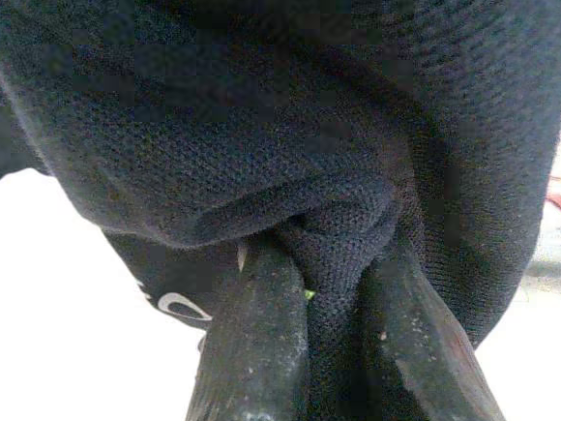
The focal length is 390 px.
Input: Is pixel x=479, y=313 less than 15 centimetres away from where the picture was taken? Answer yes or no.
Output: yes
Input: Give the depth of pixel x=499, y=230 relative to the camera. Roughly is fine.
Output: about 8 centimetres
Input: how far is it pixel x=532, y=82 to pixel x=77, y=120
Roughly is fine.
Output: about 7 centimetres
Input: ok so pixel x=532, y=82 and pixel x=508, y=301, which one is further away from the camera in this shot
Output: pixel x=508, y=301
